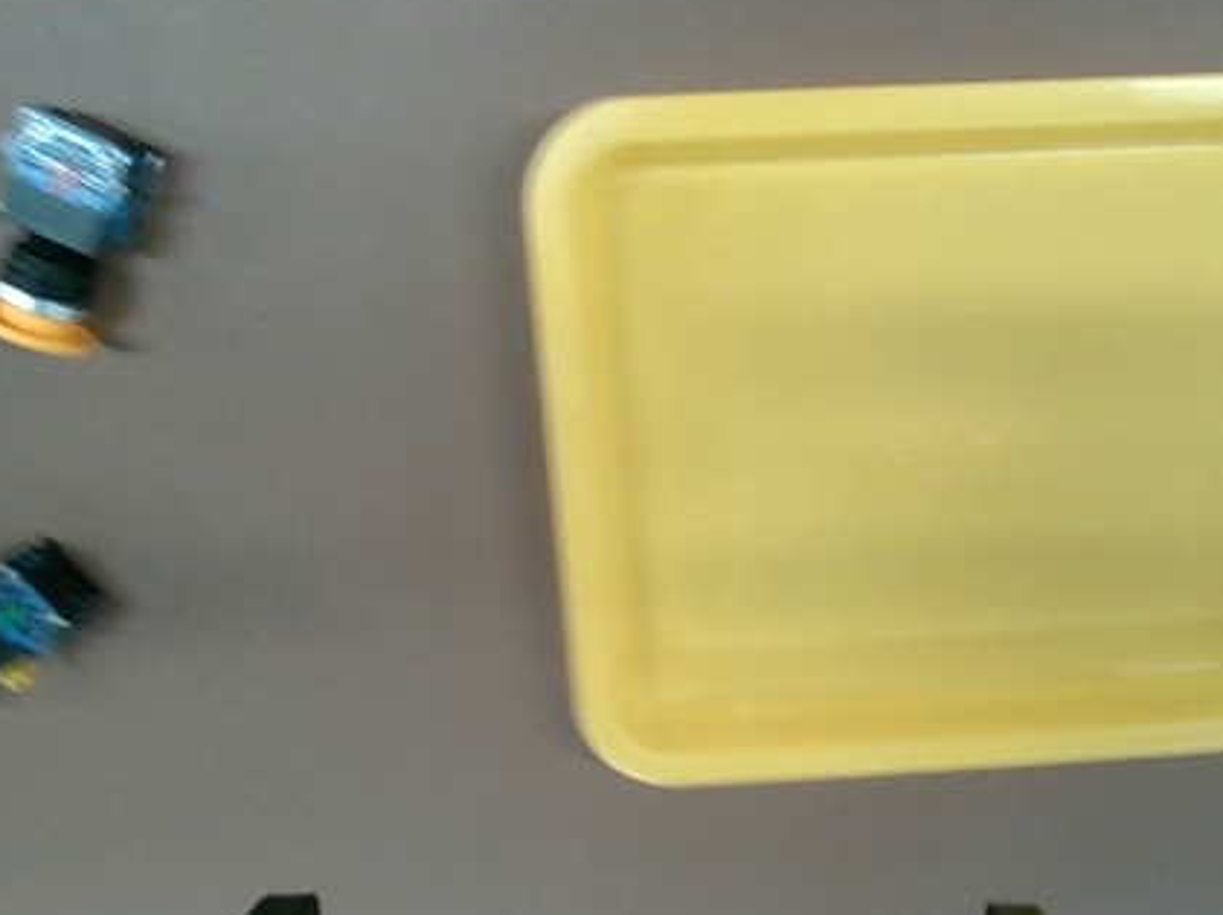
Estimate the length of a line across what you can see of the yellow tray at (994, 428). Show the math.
Actual size ~ 26.9 cm
Edges: (1001, 81), (1030, 766)
Size in pixels = sqrt((1030 - 1001)**2 + (766 - 81)**2) = 686 px
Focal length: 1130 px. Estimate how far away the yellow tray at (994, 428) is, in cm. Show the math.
Distance = focal length * actual size / size in pixels = 1130 * 26.9 / 686 = 44.3 cm
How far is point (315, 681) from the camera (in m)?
0.469
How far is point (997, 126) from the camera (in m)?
0.399
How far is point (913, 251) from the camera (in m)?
0.419
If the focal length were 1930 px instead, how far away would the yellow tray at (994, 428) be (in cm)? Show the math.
Distance = focal length * actual size / size in pixels = 1930 * 26.9 / 686 = 75.7 cm
